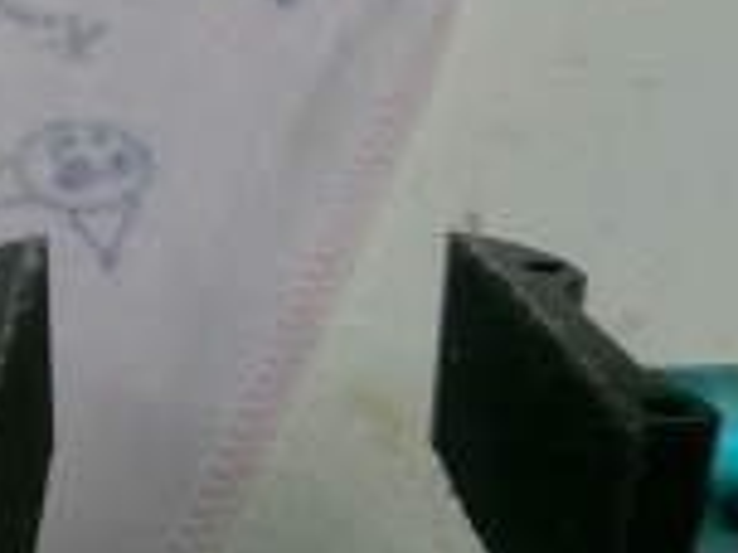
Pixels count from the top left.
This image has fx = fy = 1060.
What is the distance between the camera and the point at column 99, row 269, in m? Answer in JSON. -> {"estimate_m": 0.15}
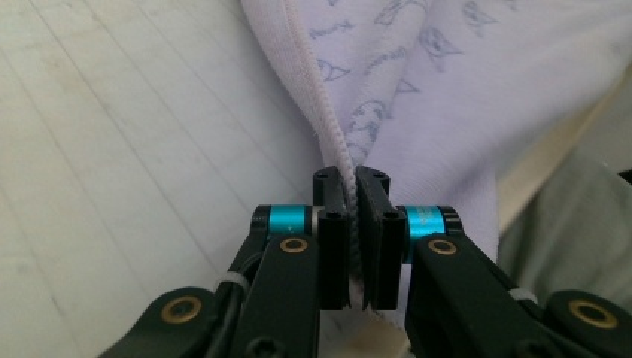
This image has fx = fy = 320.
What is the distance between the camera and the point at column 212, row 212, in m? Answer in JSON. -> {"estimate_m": 0.12}
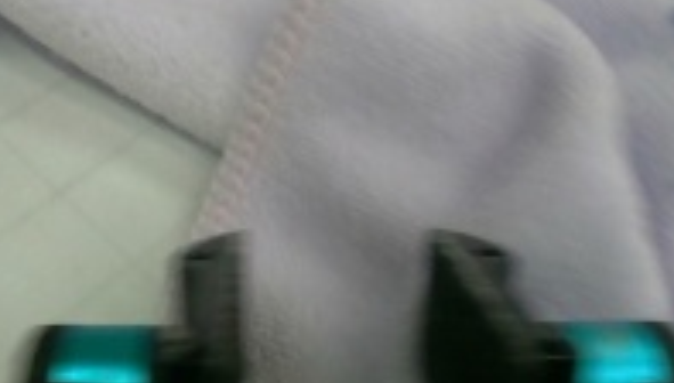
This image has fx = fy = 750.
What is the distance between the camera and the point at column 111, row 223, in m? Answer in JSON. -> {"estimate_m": 0.12}
